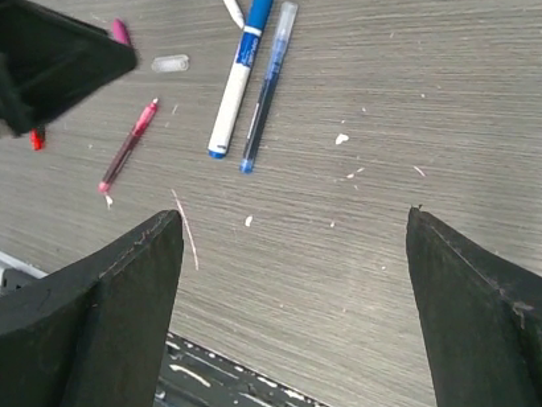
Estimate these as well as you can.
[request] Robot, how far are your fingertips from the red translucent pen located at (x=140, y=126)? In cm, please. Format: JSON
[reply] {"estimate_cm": 39.4}
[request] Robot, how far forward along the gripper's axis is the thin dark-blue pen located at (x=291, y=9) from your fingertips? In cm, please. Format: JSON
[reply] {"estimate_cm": 27.2}
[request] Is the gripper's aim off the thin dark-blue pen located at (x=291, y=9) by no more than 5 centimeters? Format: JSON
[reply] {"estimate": false}
